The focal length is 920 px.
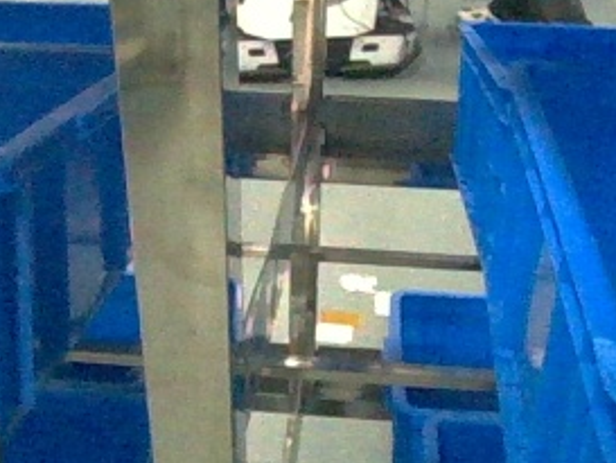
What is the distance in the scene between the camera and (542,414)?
408mm

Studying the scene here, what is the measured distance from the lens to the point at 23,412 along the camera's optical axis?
0.531 meters

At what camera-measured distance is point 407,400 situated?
1013mm

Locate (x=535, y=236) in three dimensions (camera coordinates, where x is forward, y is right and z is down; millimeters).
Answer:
(472, 117, 2)

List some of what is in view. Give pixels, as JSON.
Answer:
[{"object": "crate", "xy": [569, 387]}]

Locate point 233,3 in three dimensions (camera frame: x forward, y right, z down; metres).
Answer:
(0.317, -0.026, -0.080)

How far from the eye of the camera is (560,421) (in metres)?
0.374

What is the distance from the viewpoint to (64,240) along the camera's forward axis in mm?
558

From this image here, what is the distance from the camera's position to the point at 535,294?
443 mm

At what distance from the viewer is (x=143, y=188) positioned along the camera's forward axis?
33.8 centimetres

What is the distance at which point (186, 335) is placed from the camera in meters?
0.371
